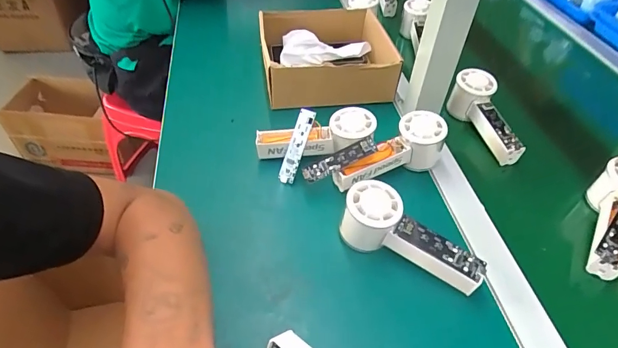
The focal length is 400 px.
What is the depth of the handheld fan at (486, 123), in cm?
56.1
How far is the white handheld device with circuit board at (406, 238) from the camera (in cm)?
40.3
